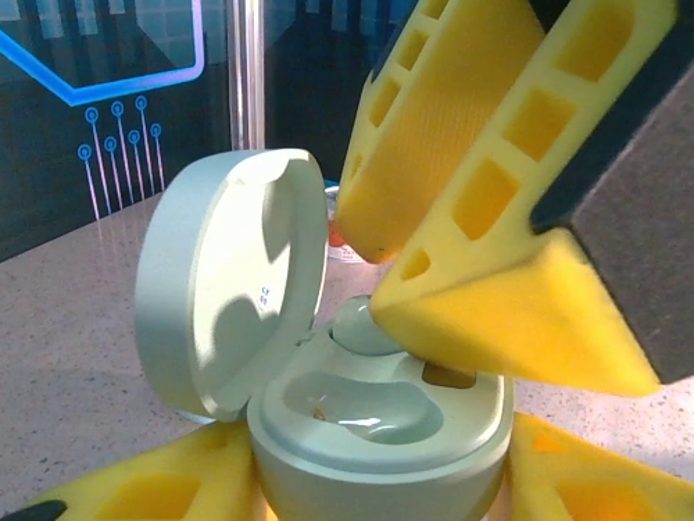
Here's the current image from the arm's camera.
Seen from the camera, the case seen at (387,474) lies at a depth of 6.5 cm.
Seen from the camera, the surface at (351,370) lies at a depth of 8.7 cm.
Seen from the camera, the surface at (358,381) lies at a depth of 8.3 cm.
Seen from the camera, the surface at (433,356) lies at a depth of 8.4 cm.
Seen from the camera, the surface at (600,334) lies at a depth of 6.3 cm.
